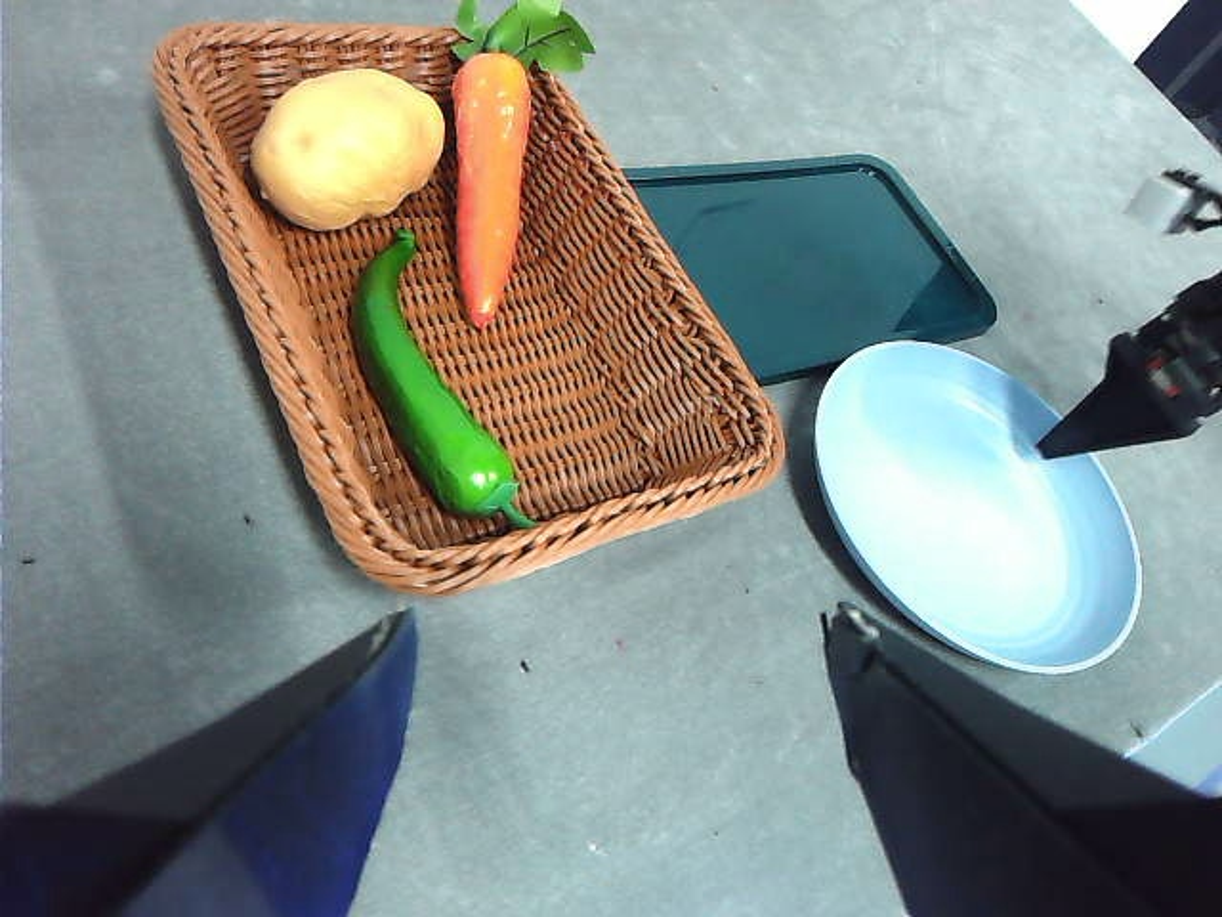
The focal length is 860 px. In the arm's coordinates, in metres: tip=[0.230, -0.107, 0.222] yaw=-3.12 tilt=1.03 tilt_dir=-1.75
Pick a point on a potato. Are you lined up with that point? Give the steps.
Potato: at (348, 148)
Going straight down, the gripper lands at: (432, 900)
Gap right in the image ≈ -0.083 m
Gap up in the image ≈ 0.286 m
Image right, in the arm's axes = (cos(yaw), sin(yaw)) = (cos(-3.12), sin(-3.12)) = (-1.000, -0.022)
Image up, in the arm's axes = (-sin(yaw), cos(yaw)) = (0.022, -1.000)
Move = gap right · image right + gap up · image up = -0.083 · (-1.000, -0.022) + 0.286 · (0.022, -1.000) = (0.089, -0.284) m
New position = tip + move = (0.230, -0.107) + (0.089, -0.284) = (0.319, -0.391) m
Length of the move = √(0.089² + (-0.284)²) = 0.298 m
Lined up (within 0.02 m)? 0.298 ≥ 0.02, so no
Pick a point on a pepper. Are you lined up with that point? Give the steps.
Pepper: at (424, 386)
Going straight down, the gripper lands at: (432, 900)
Gap right in the image ≈ -0.032 m
Gap up in the image ≈ 0.180 m
Image right, in the arm's axes = (cos(yaw), sin(yaw)) = (cos(-3.12), sin(-3.12)) = (-1.000, -0.022)
Image up, in the arm's axes = (-sin(yaw), cos(yaw)) = (0.022, -1.000)
Move = gap right · image right + gap up · image up = -0.032 · (-1.000, -0.022) + 0.180 · (0.022, -1.000) = (0.036, -0.179) m
New position = tip + move = (0.230, -0.107) + (0.036, -0.179) = (0.266, -0.286) m
Length of the move = √(0.036² + (-0.179)²) = 0.183 m
Lined up (within 0.02 m)? 0.183 ≥ 0.02, so no
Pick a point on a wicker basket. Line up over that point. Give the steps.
Wicker basket: at (736, 411)
Going straight down, the gripper lands at: (432, 900)
Gap right in the image ≈ 0.102 m
Gap up in the image ≈ 0.191 m
Image right, in the arm's axes = (cos(yaw), sin(yaw)) = (cos(-3.12), sin(-3.12)) = (-1.000, -0.022)
Image up, in the arm's axes = (-sin(yaw), cos(yaw)) = (0.022, -1.000)
Move = gap right · image right + gap up · image up = 0.102 · (-1.000, -0.022) + 0.191 · (0.022, -1.000) = (-0.098, -0.193) m
New position = tip + move = (0.230, -0.107) + (-0.098, -0.193) = (0.132, -0.300) m
Length of the move = √((-0.098)² + (-0.193)²) = 0.216 m
Already lined up (within 0.02 m)? 0.216 ≥ 0.02, so no
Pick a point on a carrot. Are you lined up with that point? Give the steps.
Carrot: at (491, 163)
Going straight down, the gripper lands at: (432, 900)
Gap right in the image ≈ -0.019 m, after correcting for the viewing angle (in raw pixels, the point is right of the landing spot)
Gap up in the image ≈ 0.309 m
Image right, in the arm's axes = (cos(yaw), sin(yaw)) = (cos(-3.12), sin(-3.12)) = (-1.000, -0.022)
Image up, in the arm's axes = (-sin(yaw), cos(yaw)) = (0.022, -1.000)
Move = gap right · image right + gap up · image up = -0.019 · (-1.000, -0.022) + 0.309 · (0.022, -1.000) = (0.026, -0.309) m
New position = tip + move = (0.230, -0.107) + (0.026, -0.309) = (0.256, -0.416) m
Length of the move = √(0.026² + (-0.309)²) = 0.310 m
Lined up (within 0.02 m)? 0.310 ≥ 0.02, so no
